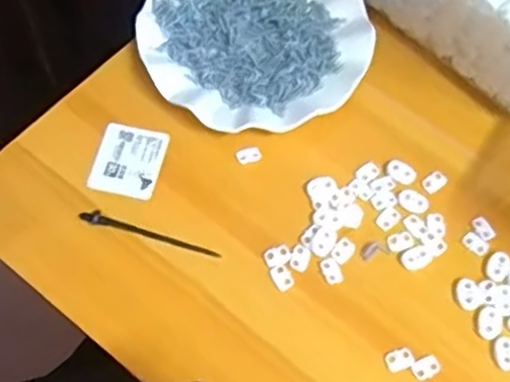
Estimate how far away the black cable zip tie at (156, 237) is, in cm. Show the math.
Opposite edges: (79, 214), (220, 255)
Actual size ≈ 10.7 cm
Apparent size = √((220 − 79)² + (255 − 214)²) = 147 px
Focal length ≈ 680 px
Depth = focal length × actual size ÷ apparent size = 680 × 10.7 ÷ 147 = 49.5 cm
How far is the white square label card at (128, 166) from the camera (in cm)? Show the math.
Opposite edges: (137, 127), (118, 195)
Actual size ≈ 5.4 cm
Apparent size = √((137 − 118)² + (195 − 127)²) = 71 px
Depth = focal length × actual size ÷ apparent size = 680 × 5.4 ÷ 71 = 51.7 cm
